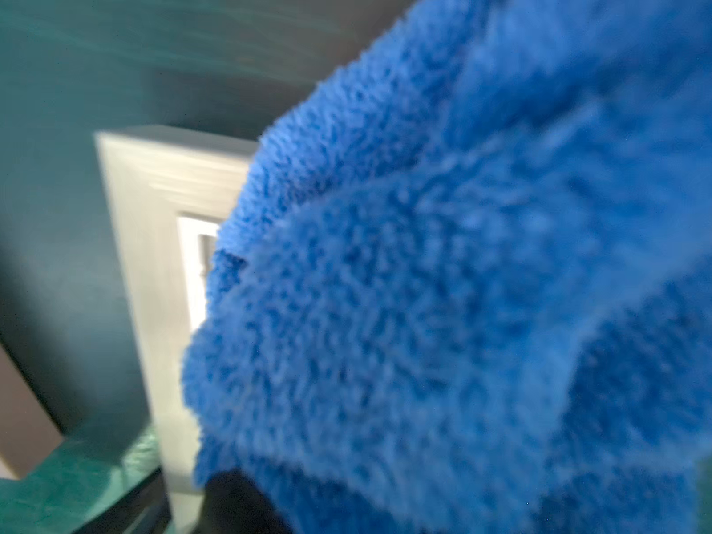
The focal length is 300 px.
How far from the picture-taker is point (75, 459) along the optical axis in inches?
6.82

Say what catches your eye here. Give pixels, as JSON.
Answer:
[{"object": "cloth", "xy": [459, 300]}]

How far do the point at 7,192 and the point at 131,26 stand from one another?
0.266 ft

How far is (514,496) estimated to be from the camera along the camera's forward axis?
0.134 ft

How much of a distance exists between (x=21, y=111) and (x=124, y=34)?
0.05 meters

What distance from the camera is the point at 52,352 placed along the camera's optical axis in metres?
0.14

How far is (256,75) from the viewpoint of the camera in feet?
0.27

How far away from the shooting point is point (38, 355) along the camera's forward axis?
0.14 meters

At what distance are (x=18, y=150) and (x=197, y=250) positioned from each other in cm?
7.8

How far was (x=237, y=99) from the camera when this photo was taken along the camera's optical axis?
0.08 metres

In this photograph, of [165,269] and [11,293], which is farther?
[11,293]

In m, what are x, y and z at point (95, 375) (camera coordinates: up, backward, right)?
(-0.048, -0.139, -0.123)

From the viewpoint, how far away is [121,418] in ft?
0.49

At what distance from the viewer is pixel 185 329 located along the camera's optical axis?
0.10 metres

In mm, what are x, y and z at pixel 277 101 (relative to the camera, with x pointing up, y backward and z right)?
(43, -82, -22)

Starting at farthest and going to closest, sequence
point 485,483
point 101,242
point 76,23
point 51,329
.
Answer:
1. point 51,329
2. point 101,242
3. point 76,23
4. point 485,483

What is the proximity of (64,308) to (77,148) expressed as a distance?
0.07 m
